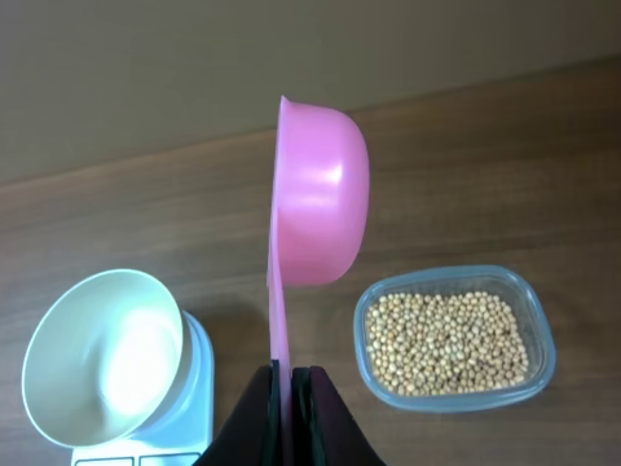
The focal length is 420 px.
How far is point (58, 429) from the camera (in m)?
0.38
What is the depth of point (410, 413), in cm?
40.3
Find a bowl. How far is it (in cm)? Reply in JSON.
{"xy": [446, 280], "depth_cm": 38.8}
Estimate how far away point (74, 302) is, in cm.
43.8
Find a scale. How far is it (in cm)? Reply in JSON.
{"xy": [171, 442], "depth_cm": 41.9}
